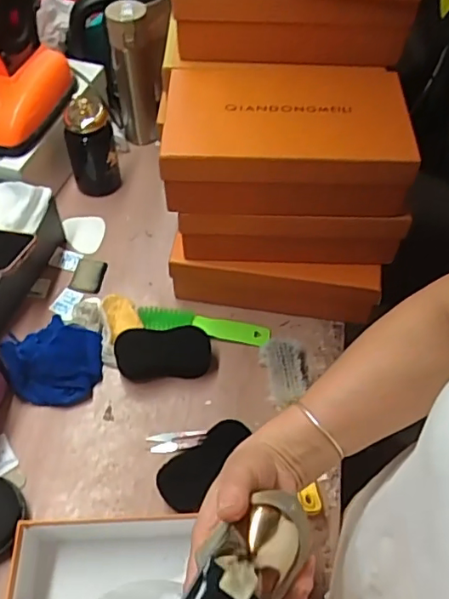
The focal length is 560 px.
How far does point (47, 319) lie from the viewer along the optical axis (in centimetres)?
80.3

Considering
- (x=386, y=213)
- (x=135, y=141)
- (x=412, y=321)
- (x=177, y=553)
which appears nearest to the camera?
(x=412, y=321)

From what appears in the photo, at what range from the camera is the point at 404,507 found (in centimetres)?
35.2

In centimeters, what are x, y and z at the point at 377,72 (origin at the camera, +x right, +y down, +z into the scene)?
(19.6, -29.1, 72.3)

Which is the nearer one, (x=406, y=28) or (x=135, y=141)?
(x=406, y=28)

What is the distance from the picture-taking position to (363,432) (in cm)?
45.2

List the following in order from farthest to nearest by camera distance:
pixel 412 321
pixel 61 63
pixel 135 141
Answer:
pixel 135 141 > pixel 61 63 > pixel 412 321

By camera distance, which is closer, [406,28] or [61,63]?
[406,28]

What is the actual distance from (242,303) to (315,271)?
4.55 inches

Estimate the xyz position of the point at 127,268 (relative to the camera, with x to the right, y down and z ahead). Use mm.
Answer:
(-152, -48, 874)

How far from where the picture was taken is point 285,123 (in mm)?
690

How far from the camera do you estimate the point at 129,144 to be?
1.032 metres

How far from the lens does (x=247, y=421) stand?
721 mm

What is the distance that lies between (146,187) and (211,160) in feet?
1.250

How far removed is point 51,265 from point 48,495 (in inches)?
14.09

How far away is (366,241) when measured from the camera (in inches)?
28.63

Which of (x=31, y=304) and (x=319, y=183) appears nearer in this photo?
(x=319, y=183)

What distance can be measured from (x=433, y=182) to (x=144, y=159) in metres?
0.542

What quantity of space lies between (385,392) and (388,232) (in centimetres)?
31.6

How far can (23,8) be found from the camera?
836 mm

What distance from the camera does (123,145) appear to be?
3.371ft

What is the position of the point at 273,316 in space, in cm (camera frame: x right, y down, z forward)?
(7.1, 2.4, 81.9)

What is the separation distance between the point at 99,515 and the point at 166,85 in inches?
21.68
